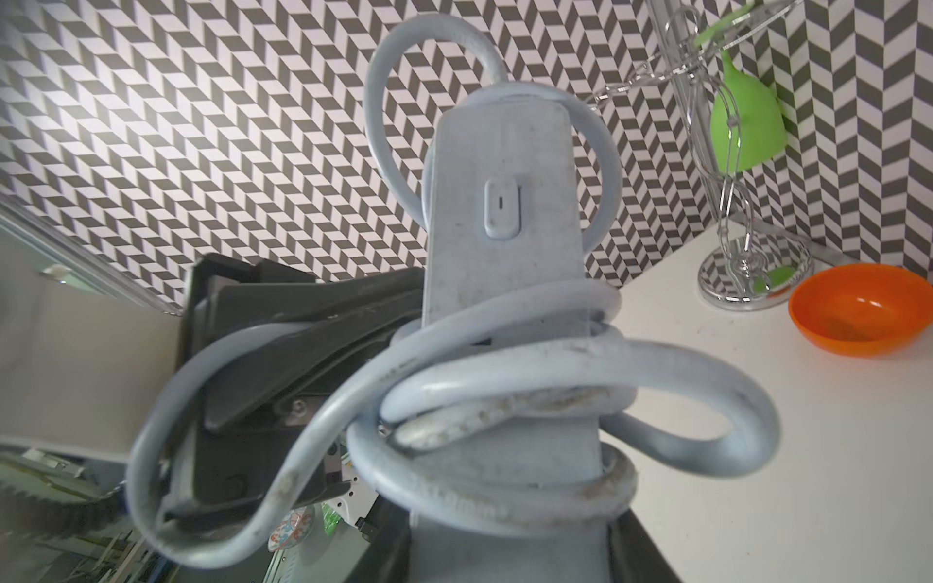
### Tell me how far into the scene the oblong push switch at 501,206 sits, measured from the camera. In centimetres, please. Don't use digits.
eight centimetres

### distance gripper fingertips→the power strip at 500,252? In centimetres, please. Don't use digits.
six centimetres

### In the wrist camera image, what side-to-side and up-down translation aligns the tool tip with the oblong push switch at 501,206? In centimetres, please. Don't use digits.
right: zero centimetres and up: seven centimetres

